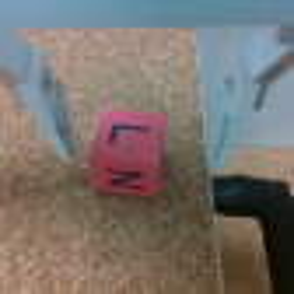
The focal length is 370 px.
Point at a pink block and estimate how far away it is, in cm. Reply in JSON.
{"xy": [127, 152], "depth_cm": 18.3}
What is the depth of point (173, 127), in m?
0.240
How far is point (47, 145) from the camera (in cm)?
23.1
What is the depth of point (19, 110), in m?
0.250
